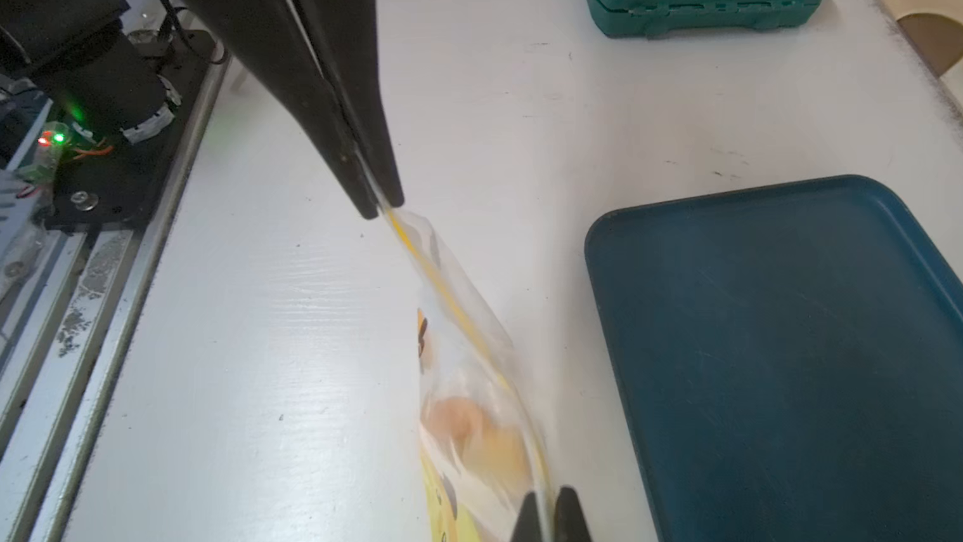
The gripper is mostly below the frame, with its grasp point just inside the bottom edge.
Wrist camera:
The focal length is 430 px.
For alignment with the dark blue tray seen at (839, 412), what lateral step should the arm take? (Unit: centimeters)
About 18.6 cm to the right, I think.
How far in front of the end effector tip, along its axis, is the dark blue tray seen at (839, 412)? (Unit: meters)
Something like 0.144 m.
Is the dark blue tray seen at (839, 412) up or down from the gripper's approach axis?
It's down in the gripper's frame.
